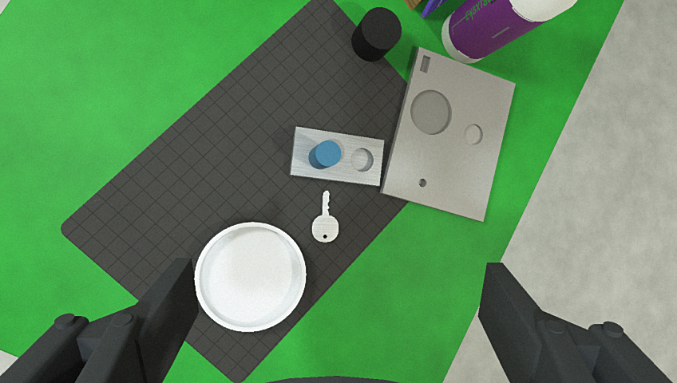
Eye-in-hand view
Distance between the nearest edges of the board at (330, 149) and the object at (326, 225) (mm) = 10
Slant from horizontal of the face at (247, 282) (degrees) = 0
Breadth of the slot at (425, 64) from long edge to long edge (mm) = 8
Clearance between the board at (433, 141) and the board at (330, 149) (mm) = 5
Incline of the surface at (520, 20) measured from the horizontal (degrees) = 90
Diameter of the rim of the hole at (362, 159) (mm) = 23
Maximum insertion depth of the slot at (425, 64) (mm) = 5
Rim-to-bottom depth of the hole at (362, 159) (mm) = 7
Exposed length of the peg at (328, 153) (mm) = 39
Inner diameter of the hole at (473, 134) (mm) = 22
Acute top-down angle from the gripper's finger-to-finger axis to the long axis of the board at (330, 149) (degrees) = 6
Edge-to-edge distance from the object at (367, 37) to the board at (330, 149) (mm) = 78
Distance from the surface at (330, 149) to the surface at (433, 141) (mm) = 124
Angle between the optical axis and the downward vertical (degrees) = 13
